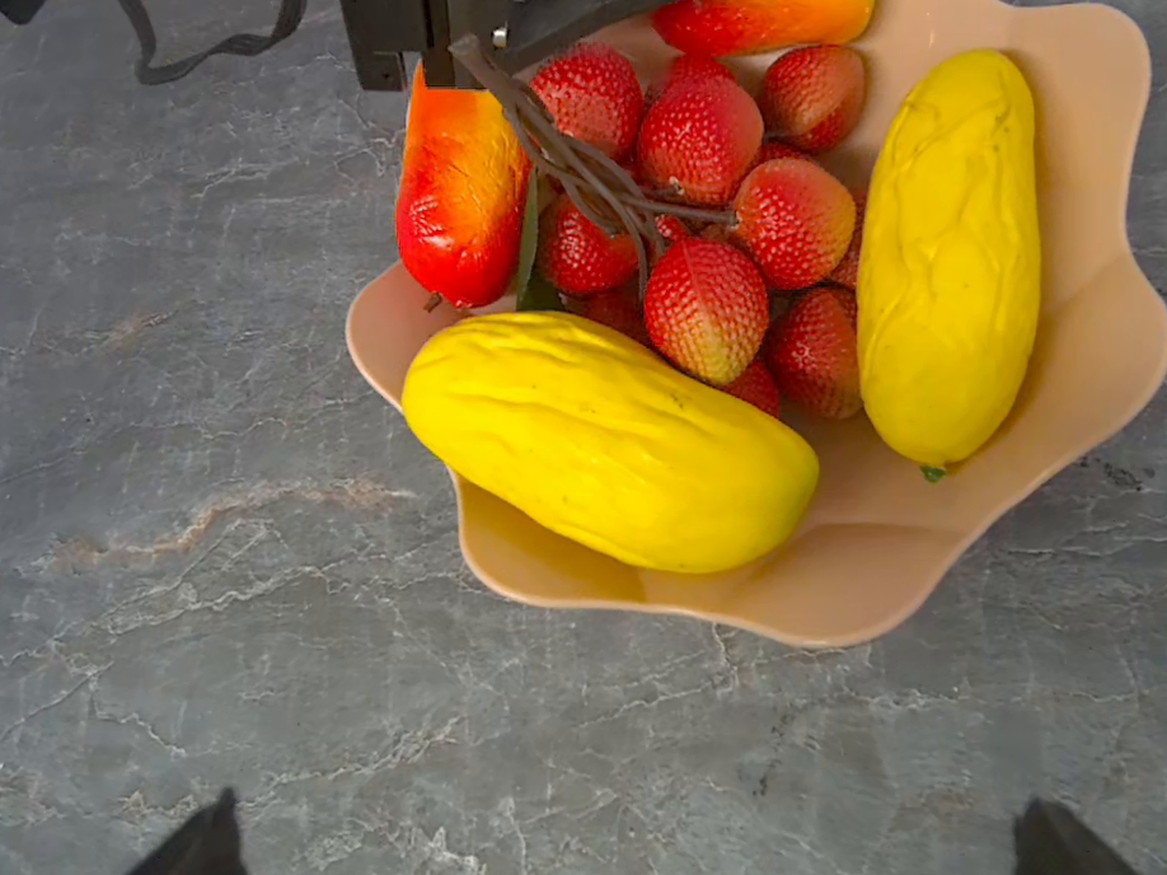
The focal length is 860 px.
Q: Is the glossy yellow ribbed oblong fruit at (627, 454) more than 3.9 inches wide from edge to edge? True or false?
A: false
Q: In terms of the image's left and right, which way does the bowl at (889, 529) go to reach the glossy yellow ribbed oblong fruit at (627, 454)?
A: left
